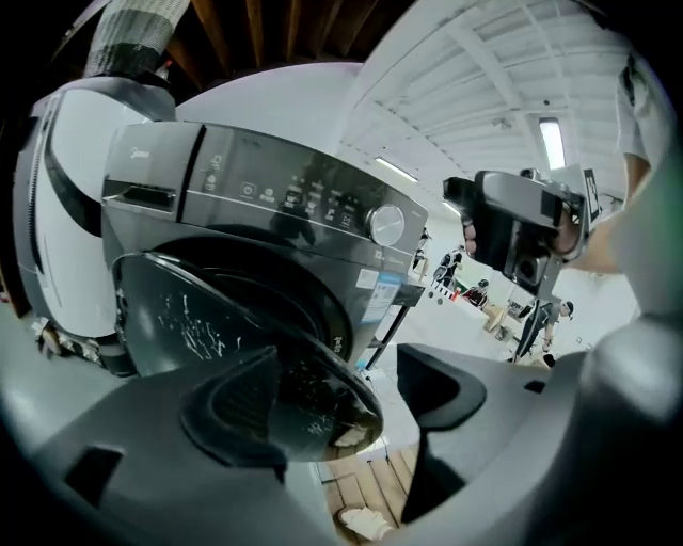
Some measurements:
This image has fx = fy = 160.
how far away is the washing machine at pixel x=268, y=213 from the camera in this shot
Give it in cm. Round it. 19 cm
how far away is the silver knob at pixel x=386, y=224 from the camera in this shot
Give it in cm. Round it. 24 cm
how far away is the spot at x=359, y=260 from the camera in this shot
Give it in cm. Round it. 26 cm
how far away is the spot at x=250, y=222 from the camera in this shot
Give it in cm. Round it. 19 cm
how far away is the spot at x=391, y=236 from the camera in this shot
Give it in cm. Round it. 25 cm
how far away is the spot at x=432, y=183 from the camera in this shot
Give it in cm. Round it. 400 cm
